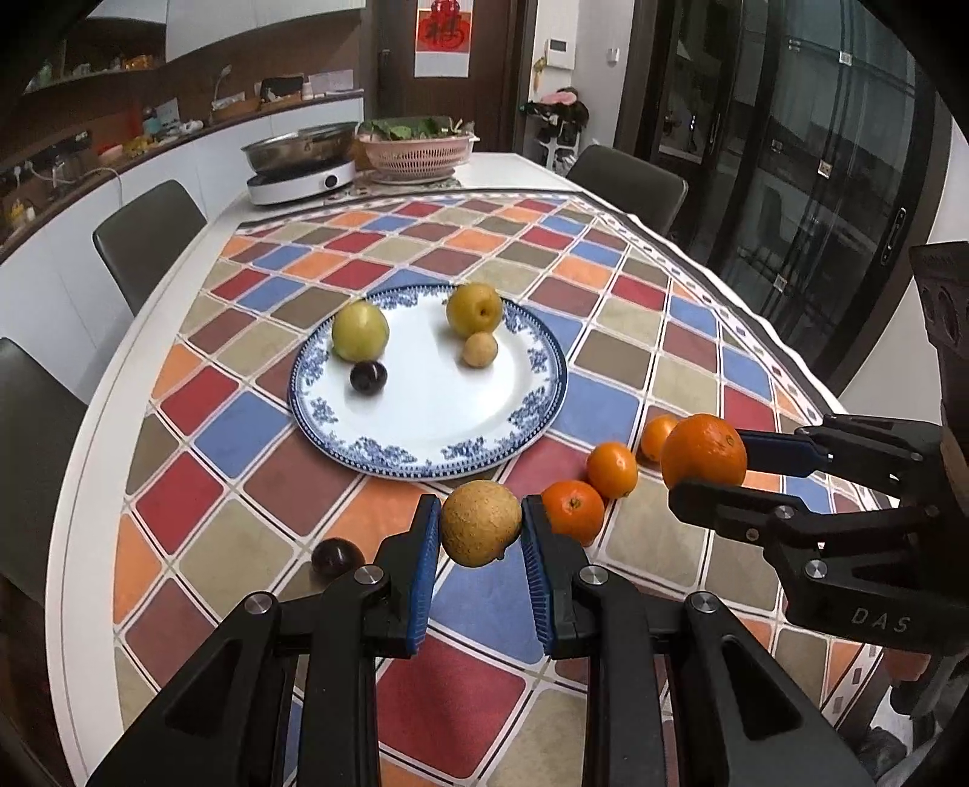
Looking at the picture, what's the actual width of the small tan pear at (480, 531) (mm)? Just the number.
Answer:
24
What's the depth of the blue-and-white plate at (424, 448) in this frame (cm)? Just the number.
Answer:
23.8
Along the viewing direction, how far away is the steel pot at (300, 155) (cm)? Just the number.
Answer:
53.7
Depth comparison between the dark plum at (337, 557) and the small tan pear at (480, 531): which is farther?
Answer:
dark plum
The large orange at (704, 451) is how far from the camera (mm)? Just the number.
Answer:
124
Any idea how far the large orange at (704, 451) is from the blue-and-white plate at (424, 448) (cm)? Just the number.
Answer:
16.7
